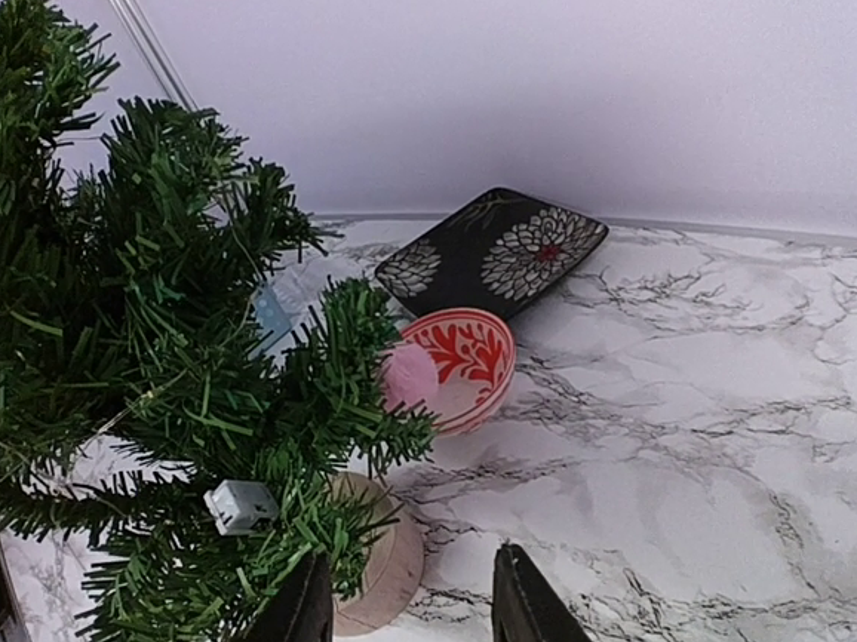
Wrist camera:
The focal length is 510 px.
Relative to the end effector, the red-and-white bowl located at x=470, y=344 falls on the right.
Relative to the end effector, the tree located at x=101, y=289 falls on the left.
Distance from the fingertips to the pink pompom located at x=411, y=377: 20.8 cm.
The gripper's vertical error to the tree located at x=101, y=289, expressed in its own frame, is 3.0 cm up.
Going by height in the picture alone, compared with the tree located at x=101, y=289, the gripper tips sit lower.
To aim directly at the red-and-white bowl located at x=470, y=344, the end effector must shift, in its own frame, down.
